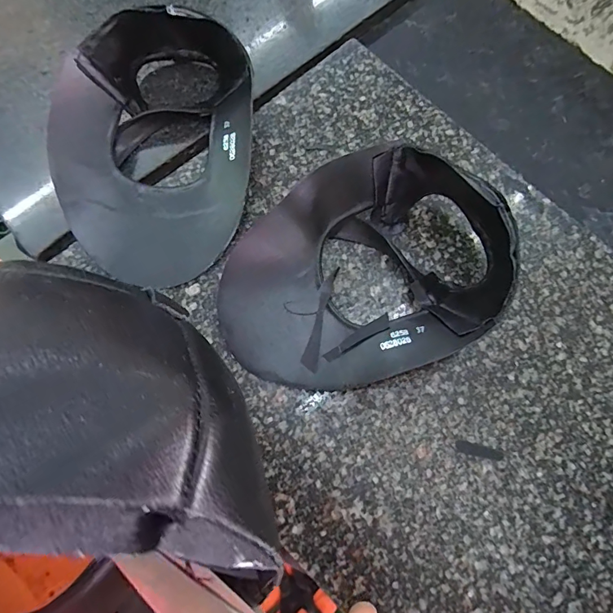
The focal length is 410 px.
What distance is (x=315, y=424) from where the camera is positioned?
300 millimetres

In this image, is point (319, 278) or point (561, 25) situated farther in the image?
point (561, 25)

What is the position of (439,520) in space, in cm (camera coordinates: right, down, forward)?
(9.2, 14.8, 28.4)

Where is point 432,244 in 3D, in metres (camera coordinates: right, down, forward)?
(0.106, -0.052, 0.345)

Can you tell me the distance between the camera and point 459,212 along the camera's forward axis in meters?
0.35

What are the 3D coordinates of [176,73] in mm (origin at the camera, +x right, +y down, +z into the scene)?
(-124, -223, 392)

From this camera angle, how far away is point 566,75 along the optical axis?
1.396 feet

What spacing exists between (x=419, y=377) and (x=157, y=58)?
0.37 metres

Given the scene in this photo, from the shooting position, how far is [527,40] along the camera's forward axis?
43.6 cm

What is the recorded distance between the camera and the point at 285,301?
31.2 centimetres

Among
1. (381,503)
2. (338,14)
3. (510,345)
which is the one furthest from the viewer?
(338,14)

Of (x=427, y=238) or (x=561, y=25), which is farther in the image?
(x=561, y=25)

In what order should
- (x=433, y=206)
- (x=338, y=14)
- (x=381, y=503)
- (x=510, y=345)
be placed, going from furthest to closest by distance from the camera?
(x=338, y=14) → (x=433, y=206) → (x=510, y=345) → (x=381, y=503)

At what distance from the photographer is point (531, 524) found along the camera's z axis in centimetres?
28.6

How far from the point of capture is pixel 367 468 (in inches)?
11.49

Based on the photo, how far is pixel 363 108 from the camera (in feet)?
1.26

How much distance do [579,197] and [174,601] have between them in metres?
0.44

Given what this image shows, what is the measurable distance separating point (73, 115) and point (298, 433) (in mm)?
304

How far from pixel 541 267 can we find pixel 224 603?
1.091 ft

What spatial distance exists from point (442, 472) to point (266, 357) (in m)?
0.15

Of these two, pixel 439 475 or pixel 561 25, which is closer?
pixel 439 475

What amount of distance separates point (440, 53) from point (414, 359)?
340mm

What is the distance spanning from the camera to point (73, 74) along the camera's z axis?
32.7 cm
